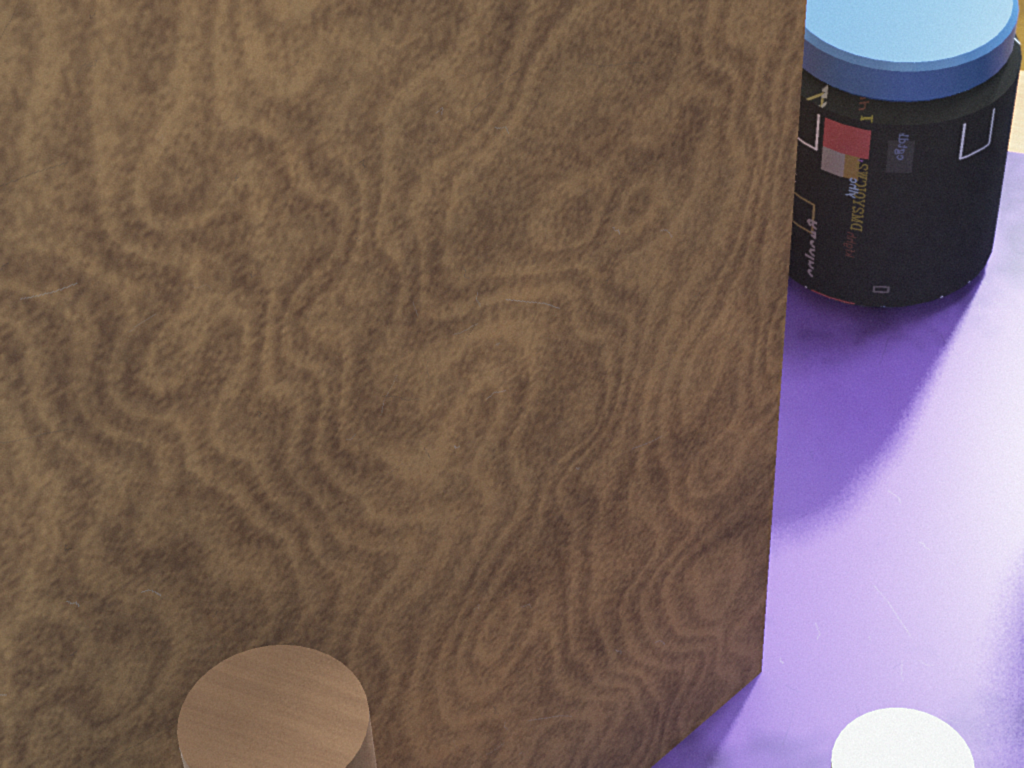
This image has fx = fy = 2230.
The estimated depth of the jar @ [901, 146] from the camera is 692 mm.
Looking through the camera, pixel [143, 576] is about 412 mm away.
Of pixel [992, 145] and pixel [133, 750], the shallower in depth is pixel [133, 750].
